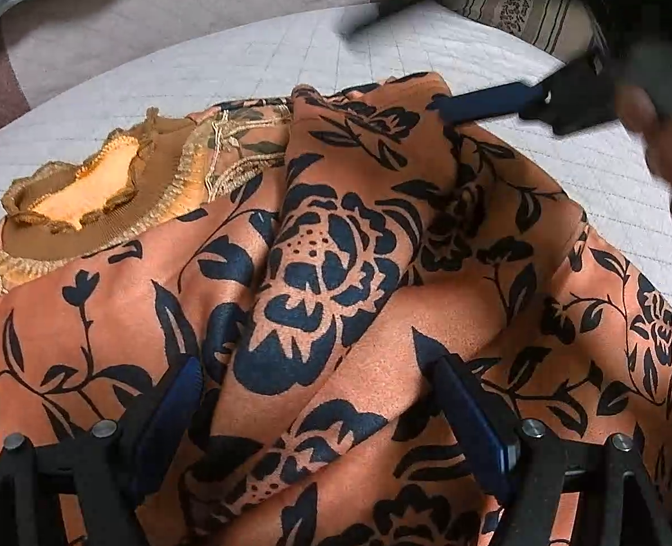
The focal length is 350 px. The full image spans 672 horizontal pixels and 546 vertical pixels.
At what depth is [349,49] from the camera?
13.05 inches

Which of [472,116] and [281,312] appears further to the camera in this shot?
[472,116]

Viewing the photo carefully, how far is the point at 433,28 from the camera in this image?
413 millimetres

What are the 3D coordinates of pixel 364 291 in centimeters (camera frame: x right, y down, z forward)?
(1.0, 0.7, 12.3)

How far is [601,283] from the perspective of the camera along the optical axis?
0.537 ft

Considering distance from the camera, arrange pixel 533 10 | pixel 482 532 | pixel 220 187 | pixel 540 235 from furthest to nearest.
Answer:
pixel 533 10 > pixel 220 187 > pixel 540 235 > pixel 482 532

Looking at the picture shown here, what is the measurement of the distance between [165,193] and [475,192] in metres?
0.17

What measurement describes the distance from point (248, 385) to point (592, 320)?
0.563ft

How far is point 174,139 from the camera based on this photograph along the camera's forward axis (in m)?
0.19

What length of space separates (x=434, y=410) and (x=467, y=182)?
11.1 centimetres

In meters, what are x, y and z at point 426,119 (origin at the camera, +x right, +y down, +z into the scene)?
(0.048, -0.079, 0.162)

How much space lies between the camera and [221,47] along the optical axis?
1.108 ft

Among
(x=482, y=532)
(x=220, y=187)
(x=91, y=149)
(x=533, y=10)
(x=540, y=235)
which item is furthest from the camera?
(x=533, y=10)

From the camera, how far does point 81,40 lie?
28.7cm

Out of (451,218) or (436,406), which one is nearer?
(436,406)

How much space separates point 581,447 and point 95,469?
119 millimetres

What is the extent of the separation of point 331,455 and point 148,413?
2.27 inches

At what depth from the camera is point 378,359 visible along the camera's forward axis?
0.12 meters

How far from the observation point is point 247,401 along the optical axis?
0.10m

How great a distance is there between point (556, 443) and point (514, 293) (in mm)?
85

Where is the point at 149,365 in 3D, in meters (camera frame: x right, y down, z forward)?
(-0.074, 0.038, 0.121)

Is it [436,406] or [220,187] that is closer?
[436,406]

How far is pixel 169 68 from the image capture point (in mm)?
303
